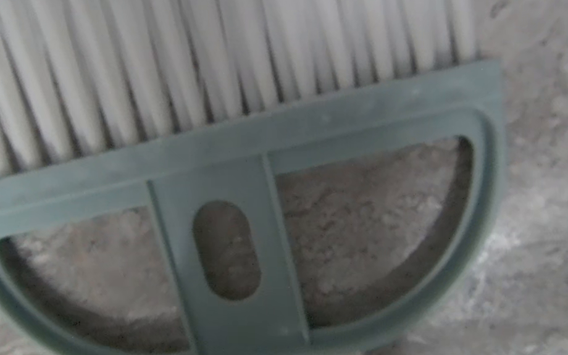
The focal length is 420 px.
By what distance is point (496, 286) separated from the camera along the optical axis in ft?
0.294

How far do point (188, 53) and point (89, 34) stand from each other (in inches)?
0.75

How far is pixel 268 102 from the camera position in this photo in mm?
78

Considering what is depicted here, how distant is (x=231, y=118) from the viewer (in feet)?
0.260

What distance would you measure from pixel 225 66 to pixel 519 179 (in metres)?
0.061

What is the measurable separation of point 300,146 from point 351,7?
2.5 centimetres

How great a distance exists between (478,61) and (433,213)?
1.13 inches

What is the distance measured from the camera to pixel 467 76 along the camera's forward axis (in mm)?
75

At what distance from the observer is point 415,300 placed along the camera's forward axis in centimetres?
8.9

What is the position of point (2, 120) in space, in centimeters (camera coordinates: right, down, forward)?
(-5.8, -1.1, 8.3)

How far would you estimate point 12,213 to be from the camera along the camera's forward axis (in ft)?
0.282

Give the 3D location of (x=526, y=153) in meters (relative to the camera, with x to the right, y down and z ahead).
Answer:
(0.046, -0.004, 0.082)

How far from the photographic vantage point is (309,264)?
89 millimetres

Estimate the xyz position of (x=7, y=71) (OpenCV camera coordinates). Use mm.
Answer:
(-55, -20, 80)

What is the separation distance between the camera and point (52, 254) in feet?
0.300

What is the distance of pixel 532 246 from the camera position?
87 millimetres
